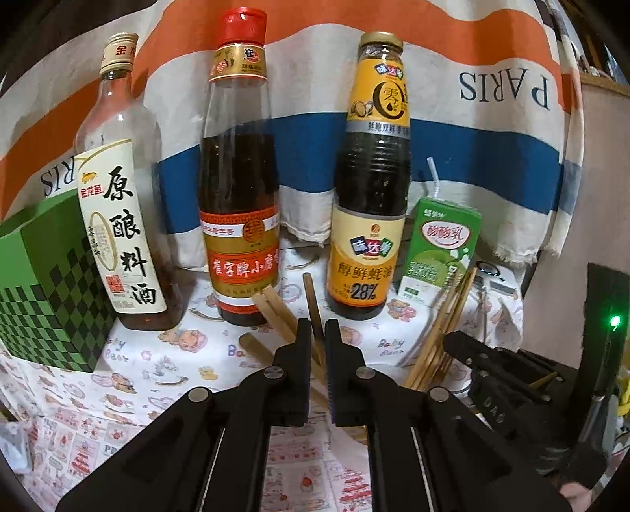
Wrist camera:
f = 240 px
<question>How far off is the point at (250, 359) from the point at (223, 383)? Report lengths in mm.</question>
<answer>43 mm.</answer>
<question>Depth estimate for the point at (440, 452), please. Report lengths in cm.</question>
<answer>4.4 cm.</answer>
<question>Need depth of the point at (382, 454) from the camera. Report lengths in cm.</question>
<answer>4.4 cm.</answer>
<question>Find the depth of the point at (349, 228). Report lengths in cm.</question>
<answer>18.0 cm.</answer>
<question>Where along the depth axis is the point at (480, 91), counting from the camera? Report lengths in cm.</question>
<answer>15.9 cm.</answer>
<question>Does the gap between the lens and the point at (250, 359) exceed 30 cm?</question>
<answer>No.</answer>
